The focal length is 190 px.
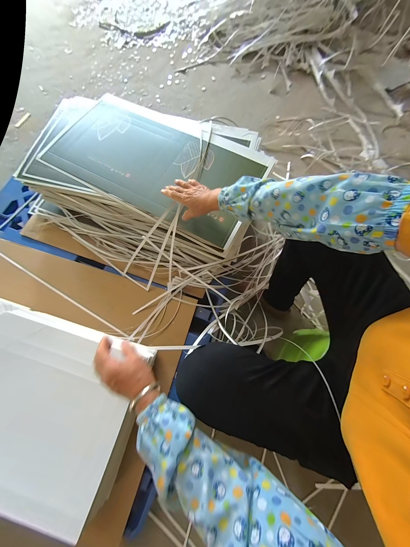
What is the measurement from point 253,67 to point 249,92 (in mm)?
330

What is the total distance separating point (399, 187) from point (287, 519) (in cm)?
39.0

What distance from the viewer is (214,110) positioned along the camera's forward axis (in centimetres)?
119.8

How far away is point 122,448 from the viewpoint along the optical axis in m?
0.573

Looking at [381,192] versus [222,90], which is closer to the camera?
[381,192]

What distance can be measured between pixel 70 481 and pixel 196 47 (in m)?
2.252

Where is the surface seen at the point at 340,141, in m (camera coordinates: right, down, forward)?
(0.757, -0.741, 1.090)

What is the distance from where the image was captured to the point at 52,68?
125.3 cm

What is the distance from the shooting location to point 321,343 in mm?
559

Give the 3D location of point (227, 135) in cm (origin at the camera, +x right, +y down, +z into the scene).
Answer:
(7.8, -48.1, 67.8)

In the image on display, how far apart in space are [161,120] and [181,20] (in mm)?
1534

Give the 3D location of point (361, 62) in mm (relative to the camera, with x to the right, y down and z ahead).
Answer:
(1002, -1349, 1242)

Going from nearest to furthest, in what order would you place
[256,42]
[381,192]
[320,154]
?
1. [381,192]
2. [320,154]
3. [256,42]

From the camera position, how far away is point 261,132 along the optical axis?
1084mm

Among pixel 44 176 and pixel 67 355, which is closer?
pixel 67 355

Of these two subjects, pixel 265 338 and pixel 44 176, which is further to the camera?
pixel 44 176

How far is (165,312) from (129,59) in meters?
1.695

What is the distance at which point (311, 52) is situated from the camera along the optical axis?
1270 millimetres

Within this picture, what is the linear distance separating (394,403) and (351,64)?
1912 mm

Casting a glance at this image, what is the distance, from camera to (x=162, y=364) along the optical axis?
0.616 m

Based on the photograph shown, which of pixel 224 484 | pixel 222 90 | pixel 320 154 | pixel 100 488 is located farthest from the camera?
pixel 222 90

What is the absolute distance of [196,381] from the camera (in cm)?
36.2

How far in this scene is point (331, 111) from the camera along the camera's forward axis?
3.795 ft
